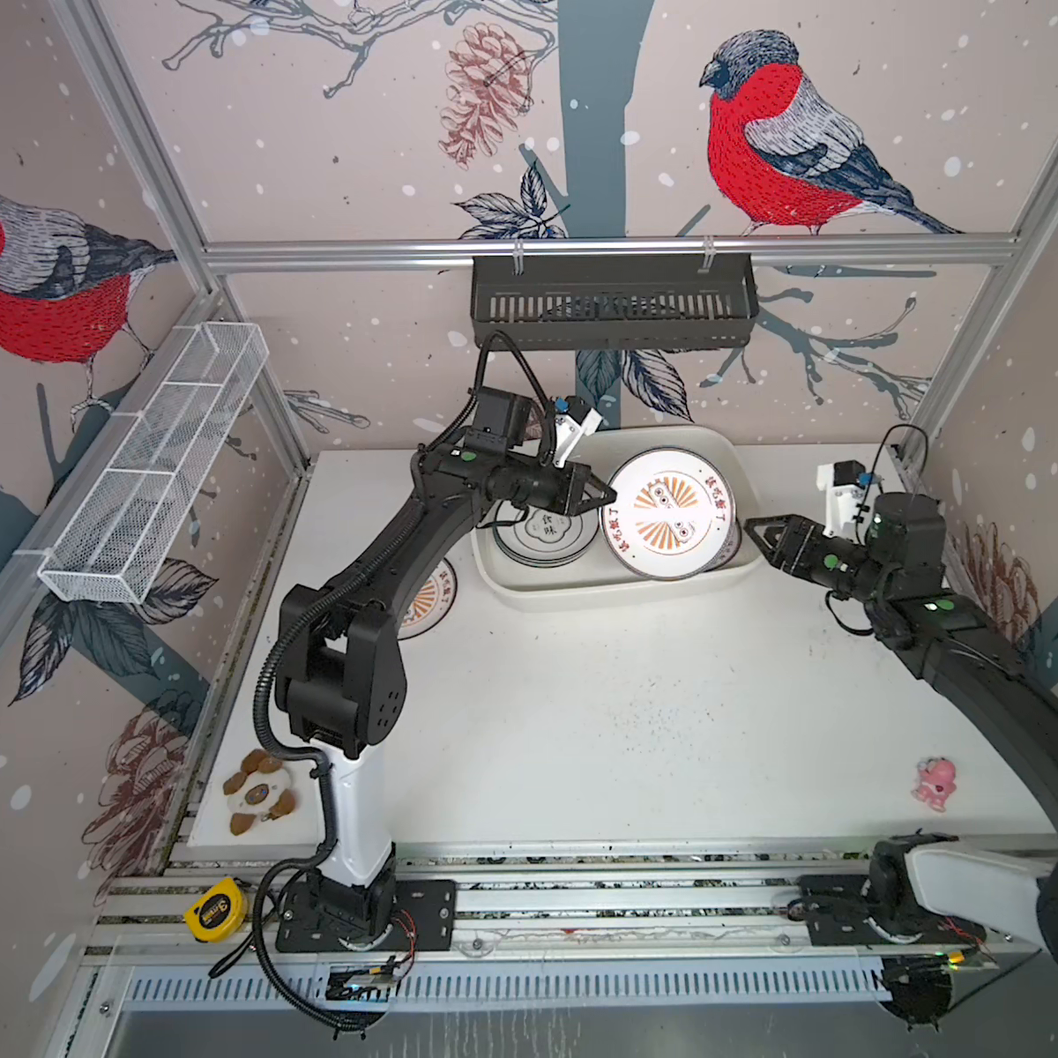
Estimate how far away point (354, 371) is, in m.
1.147
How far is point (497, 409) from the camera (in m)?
0.713
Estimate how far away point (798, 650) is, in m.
0.966
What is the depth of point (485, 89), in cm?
81.6
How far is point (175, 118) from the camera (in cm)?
81.7
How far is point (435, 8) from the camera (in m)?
0.759
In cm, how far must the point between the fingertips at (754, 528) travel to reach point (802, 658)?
27.1
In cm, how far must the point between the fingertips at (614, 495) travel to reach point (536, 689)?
31.2
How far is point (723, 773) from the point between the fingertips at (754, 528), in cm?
33.3
